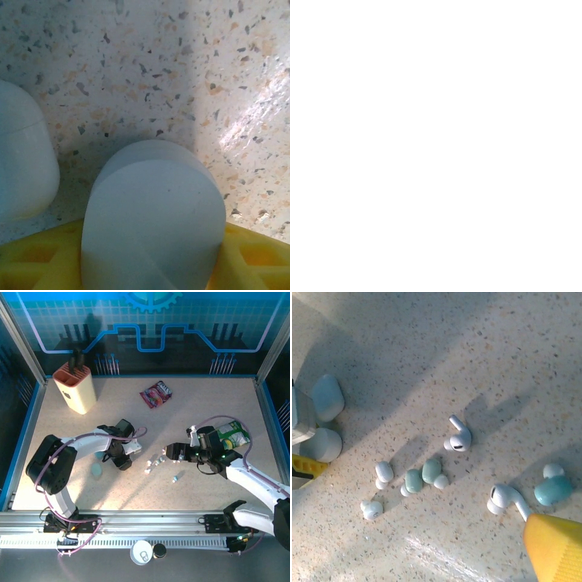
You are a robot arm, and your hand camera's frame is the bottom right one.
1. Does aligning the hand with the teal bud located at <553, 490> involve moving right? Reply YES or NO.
YES
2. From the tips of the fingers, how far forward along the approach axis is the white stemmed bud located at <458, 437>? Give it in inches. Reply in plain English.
The axial distance from the jaws to the white stemmed bud located at <458, 437> is 4.0 in.
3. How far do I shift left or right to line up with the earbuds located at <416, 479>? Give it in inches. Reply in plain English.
Lining my fingers up with the earbuds located at <416, 479> takes a sideways move of 0.4 in to the right.
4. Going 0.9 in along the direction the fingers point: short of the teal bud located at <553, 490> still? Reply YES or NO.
YES
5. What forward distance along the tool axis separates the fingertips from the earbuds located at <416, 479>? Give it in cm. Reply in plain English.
The approach depth from the fingertips to the earbuds located at <416, 479> is about 10.3 cm.
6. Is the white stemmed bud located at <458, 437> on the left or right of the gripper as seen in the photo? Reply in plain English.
The side of the gripper that the white stemmed bud located at <458, 437> is on is the right.
